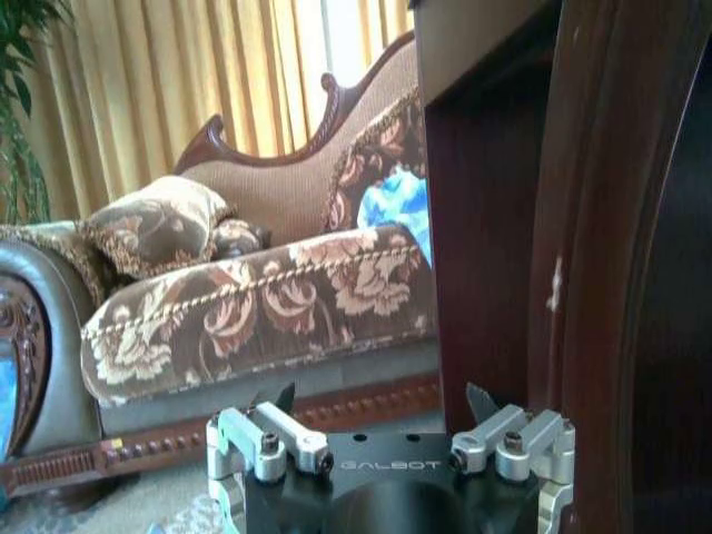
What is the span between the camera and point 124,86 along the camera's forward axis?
2.15 metres

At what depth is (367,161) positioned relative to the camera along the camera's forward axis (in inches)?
60.10

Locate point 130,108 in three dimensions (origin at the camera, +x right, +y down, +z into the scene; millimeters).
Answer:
(-1375, -743, 2158)

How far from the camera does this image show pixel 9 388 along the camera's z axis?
38.80 inches

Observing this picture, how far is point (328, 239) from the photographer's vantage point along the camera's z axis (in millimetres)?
991

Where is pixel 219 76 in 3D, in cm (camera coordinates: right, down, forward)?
(-84.5, -89.3, 217.8)

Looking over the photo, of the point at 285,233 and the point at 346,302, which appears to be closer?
the point at 346,302

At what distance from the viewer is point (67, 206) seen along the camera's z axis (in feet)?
7.21

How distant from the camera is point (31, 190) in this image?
6.438 feet

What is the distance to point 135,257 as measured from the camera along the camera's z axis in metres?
1.00

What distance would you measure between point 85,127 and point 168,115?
19.43 inches

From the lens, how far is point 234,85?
7.166 feet

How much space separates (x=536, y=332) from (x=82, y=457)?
1.20 m

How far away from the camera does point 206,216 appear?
1.38m

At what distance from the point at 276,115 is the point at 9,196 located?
57.58 inches

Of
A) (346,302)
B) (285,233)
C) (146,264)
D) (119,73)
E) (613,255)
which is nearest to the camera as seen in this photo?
(613,255)

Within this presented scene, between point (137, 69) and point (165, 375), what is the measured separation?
1.87 metres

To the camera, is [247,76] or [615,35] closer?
[615,35]

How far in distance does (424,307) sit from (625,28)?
740 millimetres

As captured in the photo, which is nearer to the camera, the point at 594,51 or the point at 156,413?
the point at 594,51

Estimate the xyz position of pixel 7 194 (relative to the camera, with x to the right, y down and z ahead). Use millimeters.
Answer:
(-1898, -319, 1939)

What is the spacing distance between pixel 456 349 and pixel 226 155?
1.55m

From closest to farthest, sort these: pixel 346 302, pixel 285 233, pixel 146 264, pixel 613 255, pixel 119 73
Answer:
pixel 613 255, pixel 346 302, pixel 146 264, pixel 285 233, pixel 119 73
